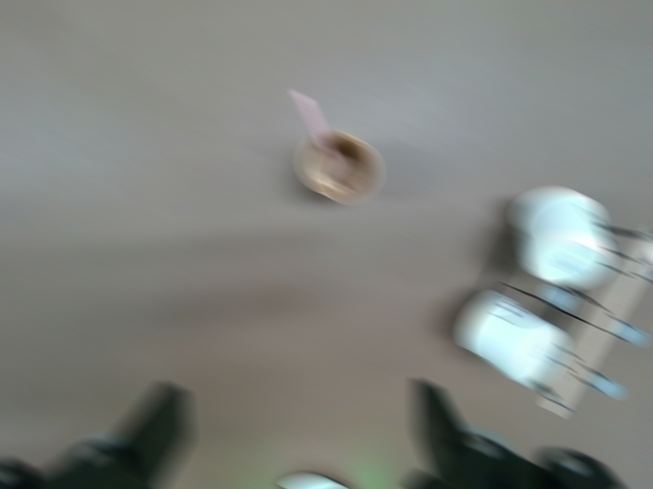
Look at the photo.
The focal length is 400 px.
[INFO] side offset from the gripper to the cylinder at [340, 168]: Right: 3.1 cm
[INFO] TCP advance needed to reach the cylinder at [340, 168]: 42.7 cm
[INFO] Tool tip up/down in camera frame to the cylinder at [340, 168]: Up
